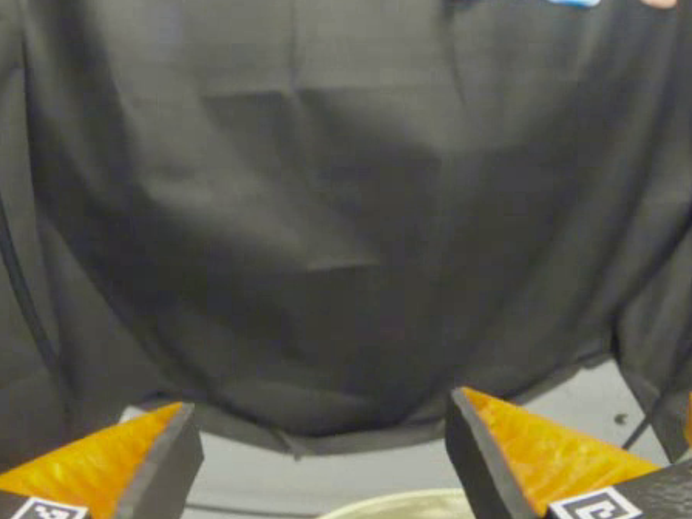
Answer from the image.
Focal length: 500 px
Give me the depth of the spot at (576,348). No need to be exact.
1.14 m.
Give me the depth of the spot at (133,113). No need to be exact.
0.80 m.
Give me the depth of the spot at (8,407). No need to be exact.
0.88 m.
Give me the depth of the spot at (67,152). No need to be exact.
0.85 m.
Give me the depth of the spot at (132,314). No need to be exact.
1.03 m.
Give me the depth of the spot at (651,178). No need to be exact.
0.88 m.
